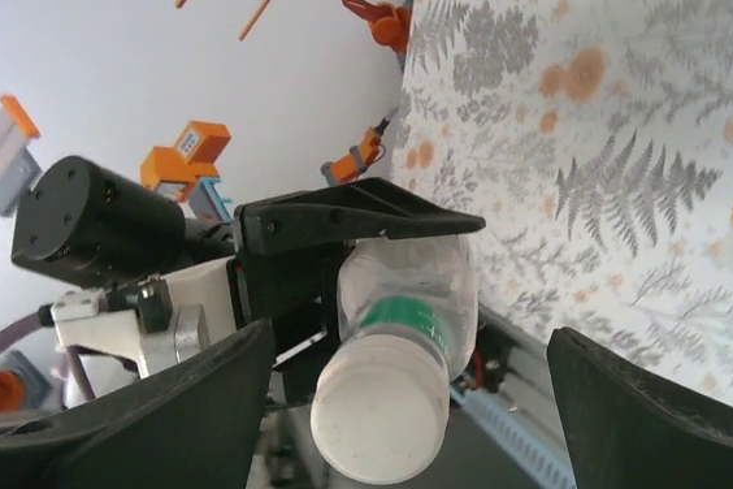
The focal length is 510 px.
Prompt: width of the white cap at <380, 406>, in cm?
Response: I'd estimate 3.7 cm.

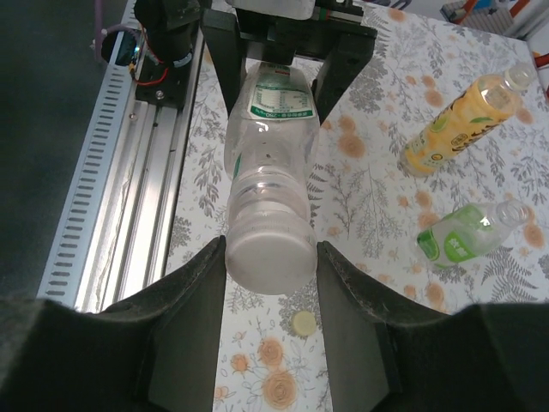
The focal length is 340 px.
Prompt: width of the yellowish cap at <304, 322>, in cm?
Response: I'd estimate 3.1 cm.

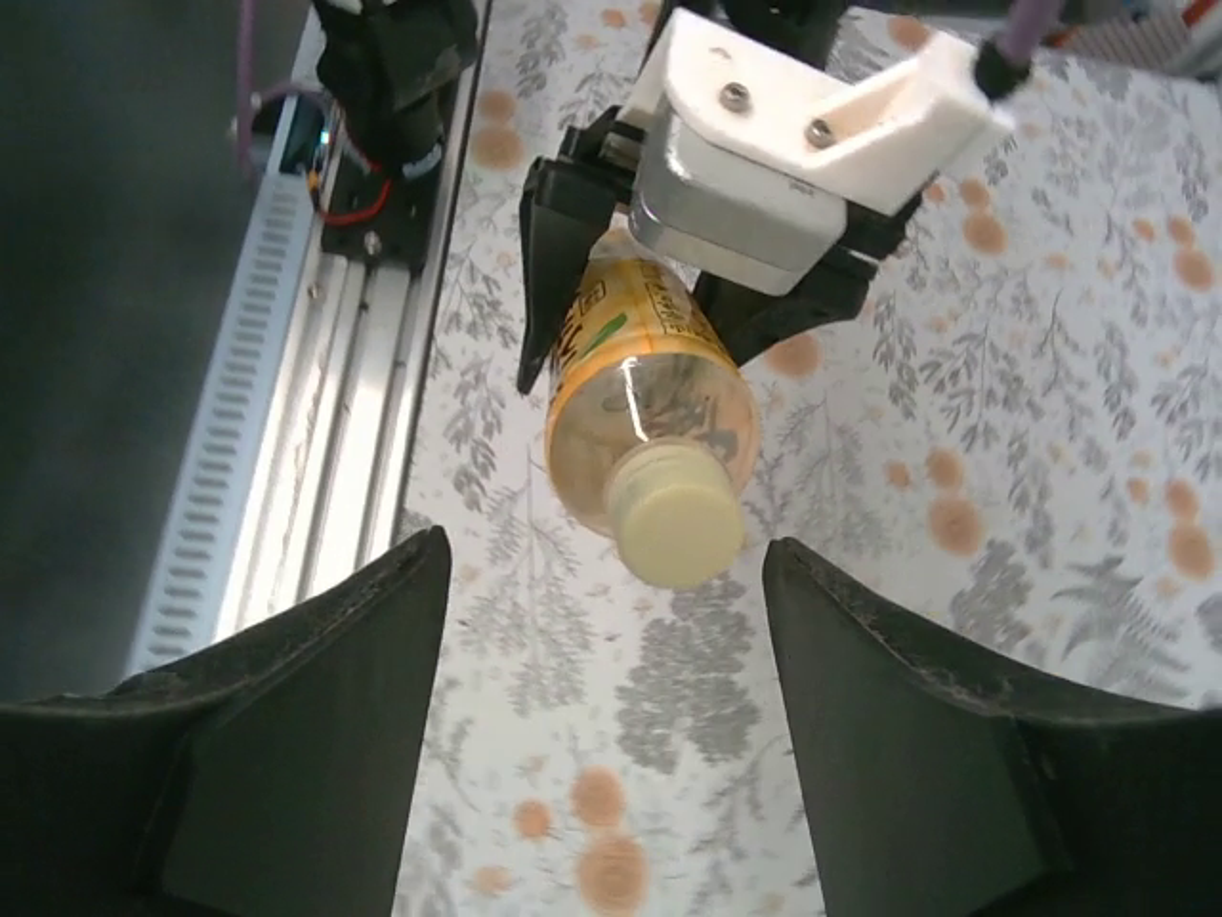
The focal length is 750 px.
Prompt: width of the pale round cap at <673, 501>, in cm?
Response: I'd estimate 2.9 cm.

